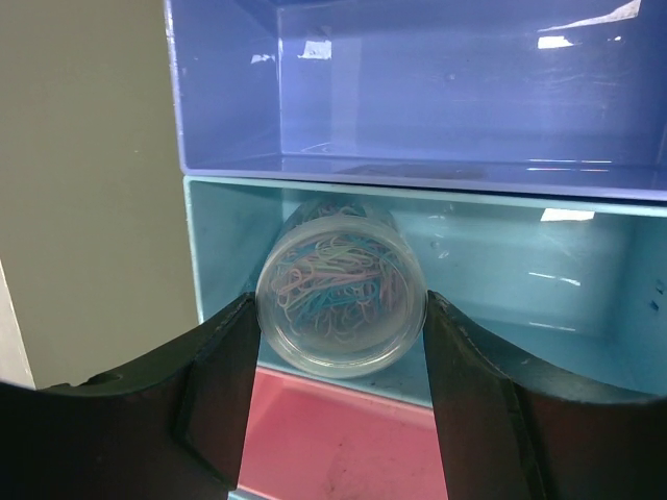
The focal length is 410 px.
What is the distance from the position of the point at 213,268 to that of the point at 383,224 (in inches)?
2.79

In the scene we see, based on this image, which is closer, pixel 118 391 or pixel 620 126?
pixel 118 391

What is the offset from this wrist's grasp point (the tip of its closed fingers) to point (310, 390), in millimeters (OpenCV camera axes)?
(-19, 66, 98)

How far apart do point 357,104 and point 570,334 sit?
0.140 m

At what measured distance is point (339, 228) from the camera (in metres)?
0.138

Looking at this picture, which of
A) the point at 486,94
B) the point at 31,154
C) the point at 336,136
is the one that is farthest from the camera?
the point at 31,154

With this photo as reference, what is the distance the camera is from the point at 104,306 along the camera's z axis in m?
0.300

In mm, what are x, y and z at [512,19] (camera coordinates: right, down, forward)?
(66, -88, 153)

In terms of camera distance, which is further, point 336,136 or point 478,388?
point 336,136

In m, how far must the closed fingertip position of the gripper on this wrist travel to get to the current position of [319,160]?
0.071

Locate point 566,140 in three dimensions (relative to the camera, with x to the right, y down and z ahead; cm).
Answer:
(8.9, -4.3, 15.9)

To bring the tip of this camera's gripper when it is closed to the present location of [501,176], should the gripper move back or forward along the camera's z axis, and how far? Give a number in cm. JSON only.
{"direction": "back", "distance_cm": 2.6}

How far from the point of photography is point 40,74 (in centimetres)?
25.3

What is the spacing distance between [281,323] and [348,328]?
0.024m

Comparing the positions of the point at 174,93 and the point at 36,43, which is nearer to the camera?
the point at 174,93

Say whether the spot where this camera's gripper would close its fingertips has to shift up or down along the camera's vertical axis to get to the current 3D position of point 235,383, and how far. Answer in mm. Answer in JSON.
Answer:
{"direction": "down", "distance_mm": 18}

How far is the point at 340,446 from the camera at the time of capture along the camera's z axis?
0.212m

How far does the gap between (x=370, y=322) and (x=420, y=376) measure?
29 mm

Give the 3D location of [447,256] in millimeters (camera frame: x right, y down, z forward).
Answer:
(51, 3, 191)

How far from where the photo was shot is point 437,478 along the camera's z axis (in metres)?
0.194

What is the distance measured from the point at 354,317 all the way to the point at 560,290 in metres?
0.097

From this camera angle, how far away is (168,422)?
0.072 m

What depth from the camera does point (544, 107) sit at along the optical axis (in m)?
0.158

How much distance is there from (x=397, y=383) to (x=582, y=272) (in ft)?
0.309

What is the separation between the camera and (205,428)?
0.090 meters

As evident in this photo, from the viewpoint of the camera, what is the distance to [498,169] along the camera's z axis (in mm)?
147

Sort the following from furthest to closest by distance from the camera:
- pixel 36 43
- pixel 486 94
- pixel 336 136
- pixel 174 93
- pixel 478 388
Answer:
1. pixel 36 43
2. pixel 336 136
3. pixel 486 94
4. pixel 174 93
5. pixel 478 388
